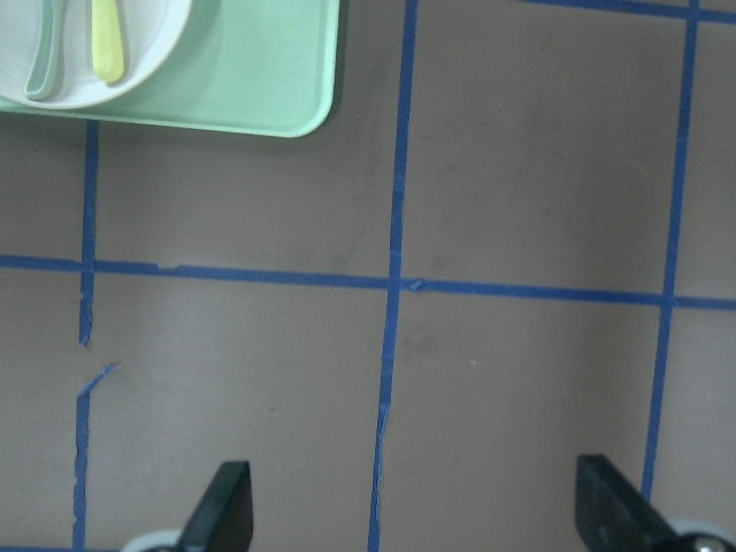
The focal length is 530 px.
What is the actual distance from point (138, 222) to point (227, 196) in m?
0.072

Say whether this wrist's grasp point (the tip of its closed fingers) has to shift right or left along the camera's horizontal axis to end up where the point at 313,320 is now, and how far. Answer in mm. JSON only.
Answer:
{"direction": "left", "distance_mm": 58}

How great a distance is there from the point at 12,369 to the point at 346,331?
0.267 m

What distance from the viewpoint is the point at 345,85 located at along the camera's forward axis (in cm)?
42.5

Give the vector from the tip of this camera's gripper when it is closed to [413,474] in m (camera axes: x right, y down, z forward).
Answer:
(0.025, 0.109, 0.292)

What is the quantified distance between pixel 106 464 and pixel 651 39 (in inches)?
22.33

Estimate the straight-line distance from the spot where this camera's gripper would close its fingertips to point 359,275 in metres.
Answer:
0.284

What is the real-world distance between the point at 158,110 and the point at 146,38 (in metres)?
0.055

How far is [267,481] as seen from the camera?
443mm

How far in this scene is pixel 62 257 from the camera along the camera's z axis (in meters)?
0.418

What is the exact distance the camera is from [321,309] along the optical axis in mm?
437

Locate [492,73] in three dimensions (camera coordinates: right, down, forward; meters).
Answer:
(0.100, -0.166, 0.433)

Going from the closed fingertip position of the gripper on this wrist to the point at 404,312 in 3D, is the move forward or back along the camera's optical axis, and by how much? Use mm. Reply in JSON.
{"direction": "forward", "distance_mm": 281}

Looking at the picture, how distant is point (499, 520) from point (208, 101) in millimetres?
424

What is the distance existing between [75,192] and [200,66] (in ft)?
0.456

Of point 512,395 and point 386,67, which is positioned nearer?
point 386,67

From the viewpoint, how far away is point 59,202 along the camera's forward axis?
1.362ft

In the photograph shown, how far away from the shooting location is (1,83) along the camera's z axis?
402 mm

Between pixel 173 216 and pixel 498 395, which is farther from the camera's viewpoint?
pixel 498 395

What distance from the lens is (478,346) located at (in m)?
0.449

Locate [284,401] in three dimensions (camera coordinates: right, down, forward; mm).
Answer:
(-70, 102, 440)

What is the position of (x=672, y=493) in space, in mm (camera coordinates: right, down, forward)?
(269, 192, 472)

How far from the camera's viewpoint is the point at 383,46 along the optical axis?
1.394ft

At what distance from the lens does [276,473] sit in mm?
444
